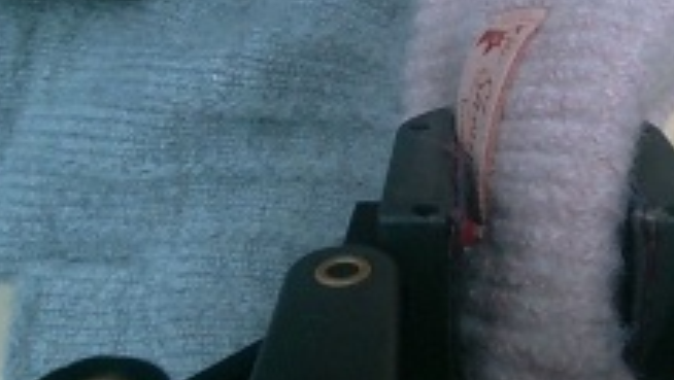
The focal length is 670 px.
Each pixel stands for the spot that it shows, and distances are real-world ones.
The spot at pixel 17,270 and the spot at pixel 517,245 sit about 8 centimeters from each other.
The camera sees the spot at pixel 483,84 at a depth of 9 centimeters.
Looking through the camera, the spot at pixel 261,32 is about 13 centimeters away.
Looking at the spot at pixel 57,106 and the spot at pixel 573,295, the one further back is the spot at pixel 57,106.
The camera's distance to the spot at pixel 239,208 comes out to 12 centimeters.
